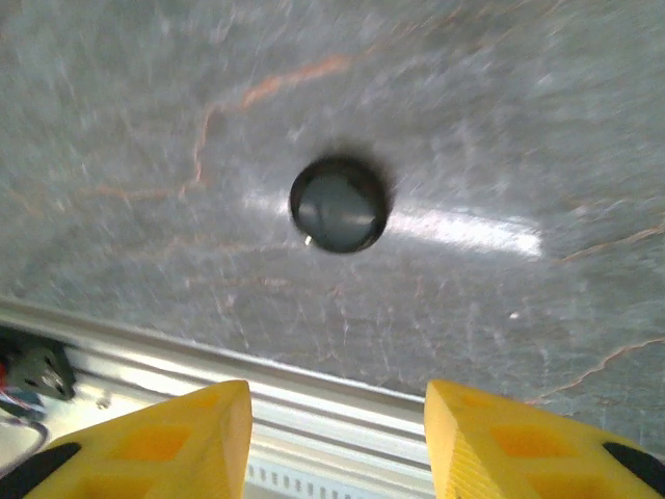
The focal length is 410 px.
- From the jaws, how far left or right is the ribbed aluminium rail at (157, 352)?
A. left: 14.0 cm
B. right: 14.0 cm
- A. left: 14.0 cm
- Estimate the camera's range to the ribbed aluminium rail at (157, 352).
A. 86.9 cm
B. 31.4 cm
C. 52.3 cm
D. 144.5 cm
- B. 31.4 cm
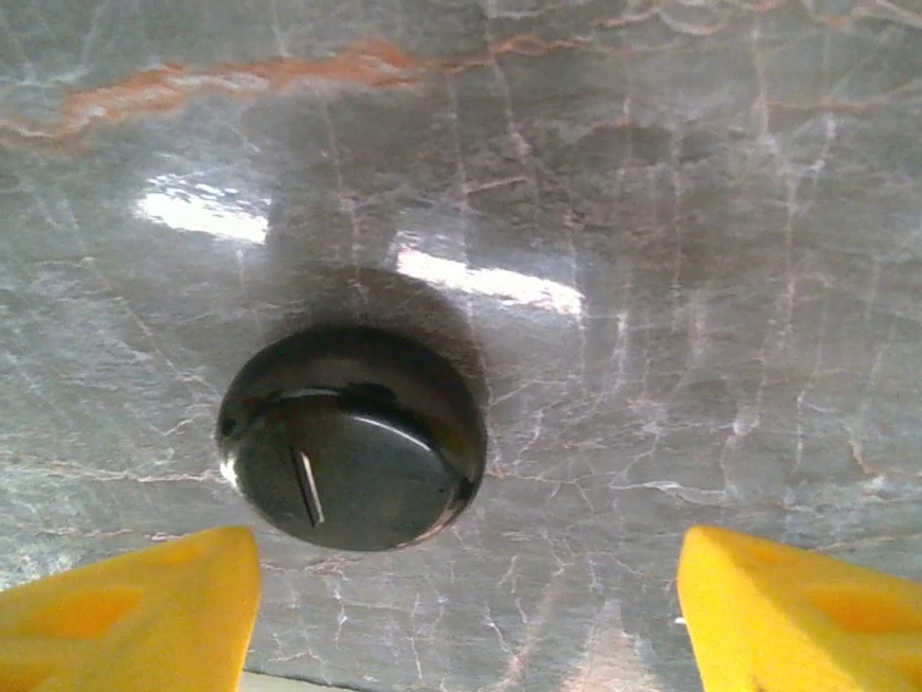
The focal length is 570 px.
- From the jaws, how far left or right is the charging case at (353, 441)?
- left: 1.9 cm
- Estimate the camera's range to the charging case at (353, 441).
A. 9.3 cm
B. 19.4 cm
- A. 9.3 cm
